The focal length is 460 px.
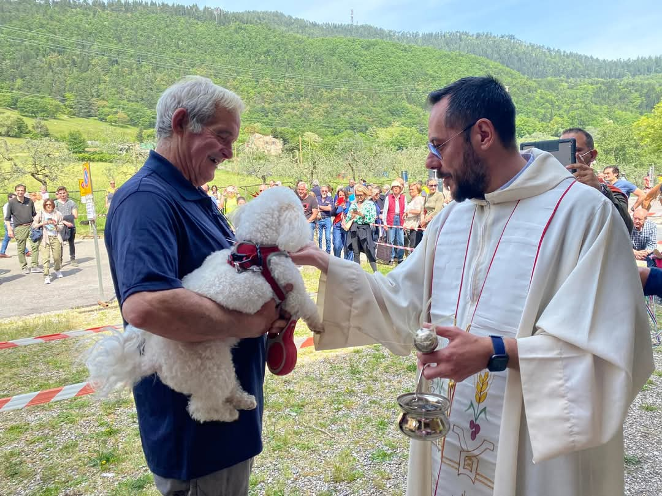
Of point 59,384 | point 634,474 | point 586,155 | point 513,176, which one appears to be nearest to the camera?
point 513,176

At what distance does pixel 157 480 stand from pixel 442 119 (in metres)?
1.88

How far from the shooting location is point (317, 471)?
3.67 metres

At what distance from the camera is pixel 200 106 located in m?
1.77

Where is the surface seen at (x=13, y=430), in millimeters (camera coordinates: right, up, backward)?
(-3072, -1766, -4465)

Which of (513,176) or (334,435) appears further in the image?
(334,435)

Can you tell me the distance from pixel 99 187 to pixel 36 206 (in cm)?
2812

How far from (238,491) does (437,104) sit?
6.08 ft

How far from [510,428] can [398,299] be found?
79 centimetres

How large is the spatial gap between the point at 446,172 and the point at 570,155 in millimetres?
2202

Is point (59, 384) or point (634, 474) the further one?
point (59, 384)

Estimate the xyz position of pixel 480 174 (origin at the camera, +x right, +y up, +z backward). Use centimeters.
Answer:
(66, 32, -202)

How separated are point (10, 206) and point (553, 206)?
14.7 m

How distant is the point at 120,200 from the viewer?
1588 mm

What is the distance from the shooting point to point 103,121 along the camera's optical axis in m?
73.7

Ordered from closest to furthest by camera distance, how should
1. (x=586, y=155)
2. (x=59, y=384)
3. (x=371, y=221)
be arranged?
(x=586, y=155) → (x=59, y=384) → (x=371, y=221)

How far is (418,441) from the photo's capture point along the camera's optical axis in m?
2.08

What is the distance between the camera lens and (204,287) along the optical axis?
5.26ft

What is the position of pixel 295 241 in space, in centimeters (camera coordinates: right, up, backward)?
(-15, 3, -190)

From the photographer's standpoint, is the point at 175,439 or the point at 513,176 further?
the point at 513,176

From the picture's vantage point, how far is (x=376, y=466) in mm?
3695

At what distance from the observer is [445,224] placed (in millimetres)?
2326

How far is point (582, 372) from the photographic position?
61.8 inches
